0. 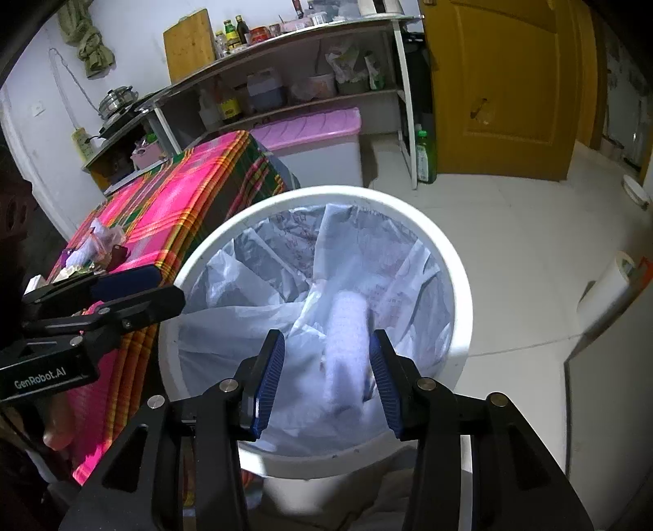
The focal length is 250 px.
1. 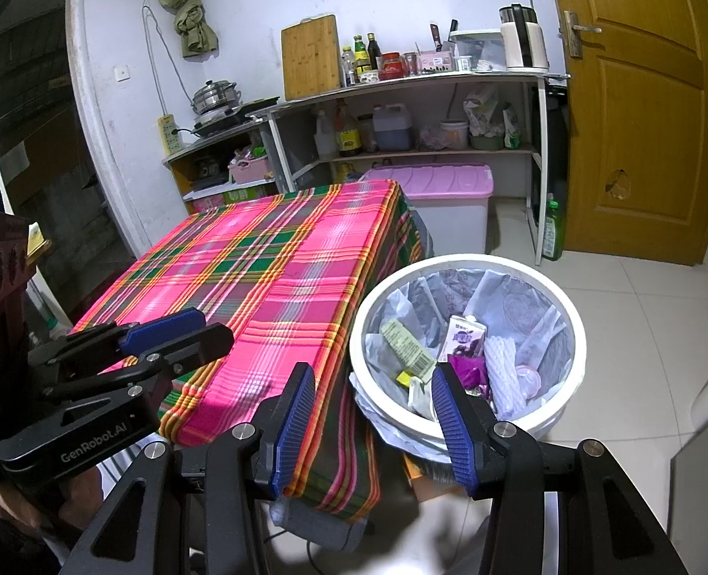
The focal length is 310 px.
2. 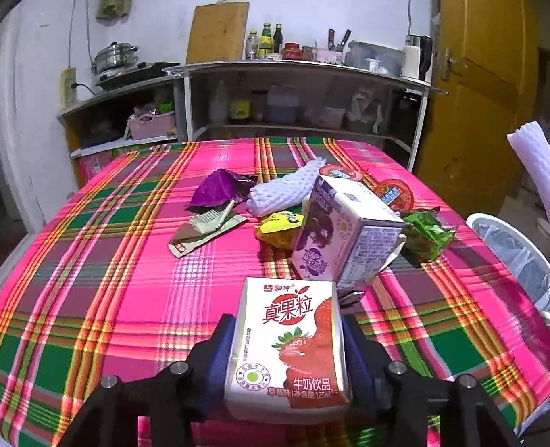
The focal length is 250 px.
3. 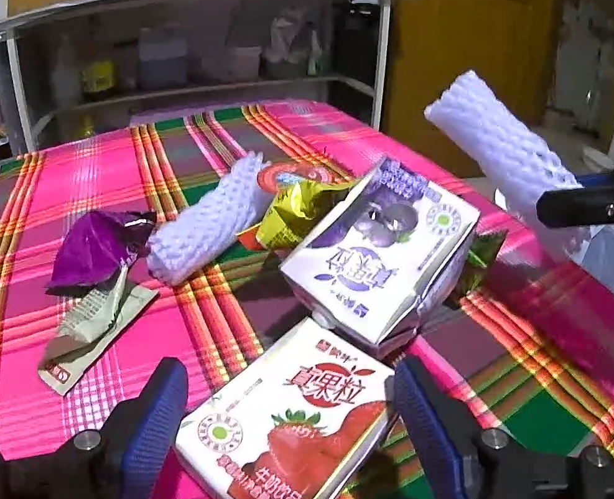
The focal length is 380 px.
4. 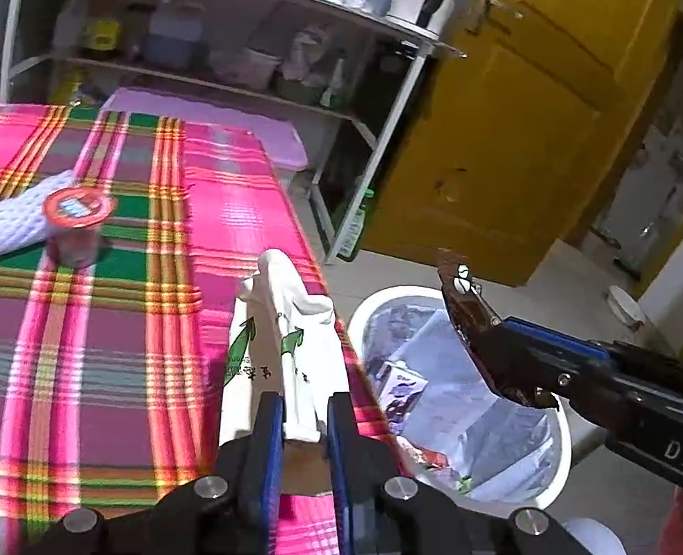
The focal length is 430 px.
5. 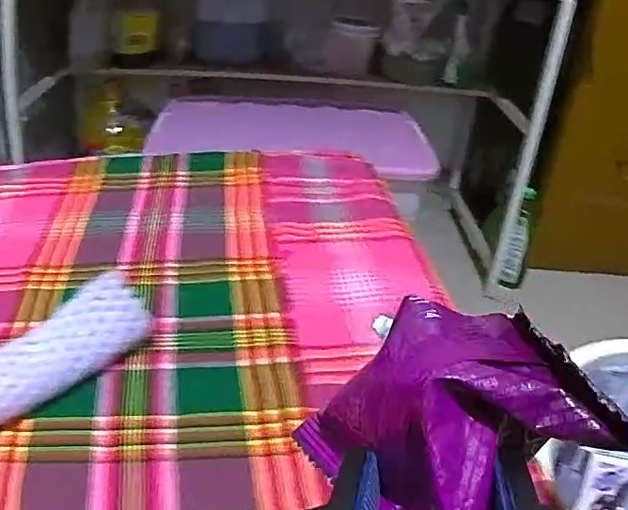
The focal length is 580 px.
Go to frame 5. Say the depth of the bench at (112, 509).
Estimated at 0.223 m.
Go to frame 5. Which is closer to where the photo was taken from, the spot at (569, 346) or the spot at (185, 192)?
The spot at (185, 192) is nearer.
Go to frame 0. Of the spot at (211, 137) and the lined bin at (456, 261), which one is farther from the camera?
Looks like the spot at (211, 137).
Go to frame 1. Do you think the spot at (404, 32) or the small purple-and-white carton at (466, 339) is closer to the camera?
The small purple-and-white carton at (466, 339) is closer.
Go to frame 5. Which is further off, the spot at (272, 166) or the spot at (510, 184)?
It would be the spot at (510, 184).
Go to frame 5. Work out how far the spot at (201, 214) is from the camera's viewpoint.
The spot at (201, 214) sits about 0.437 m away.
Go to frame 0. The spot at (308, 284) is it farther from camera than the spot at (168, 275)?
yep
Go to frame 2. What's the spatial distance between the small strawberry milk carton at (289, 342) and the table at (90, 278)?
Somewhere around 0.190 m.
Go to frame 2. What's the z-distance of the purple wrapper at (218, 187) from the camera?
Its depth is about 0.246 m.
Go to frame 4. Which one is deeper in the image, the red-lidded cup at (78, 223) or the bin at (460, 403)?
The more distant is the bin.
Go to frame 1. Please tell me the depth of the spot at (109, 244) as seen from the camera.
Roughly 2.641 m.
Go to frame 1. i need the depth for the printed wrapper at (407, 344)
It's roughly 0.349 m from the lens.
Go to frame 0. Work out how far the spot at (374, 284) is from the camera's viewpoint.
0.269 m, roughly.
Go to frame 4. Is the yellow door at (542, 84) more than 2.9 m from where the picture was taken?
nope
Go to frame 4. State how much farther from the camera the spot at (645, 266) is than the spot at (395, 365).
Looks like 2.650 m.
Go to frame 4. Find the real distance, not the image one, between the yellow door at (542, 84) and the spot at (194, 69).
It's about 1.092 m.
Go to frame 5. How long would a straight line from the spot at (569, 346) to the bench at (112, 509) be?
That's roughly 1.103 m.
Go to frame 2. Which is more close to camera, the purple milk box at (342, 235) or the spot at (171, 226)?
The purple milk box at (342, 235), by the look of it.
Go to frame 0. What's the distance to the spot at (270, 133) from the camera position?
The depth is 0.937 m.
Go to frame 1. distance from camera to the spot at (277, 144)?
1.155 m from the camera.
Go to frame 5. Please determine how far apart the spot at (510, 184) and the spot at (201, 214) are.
I get 0.872 m.
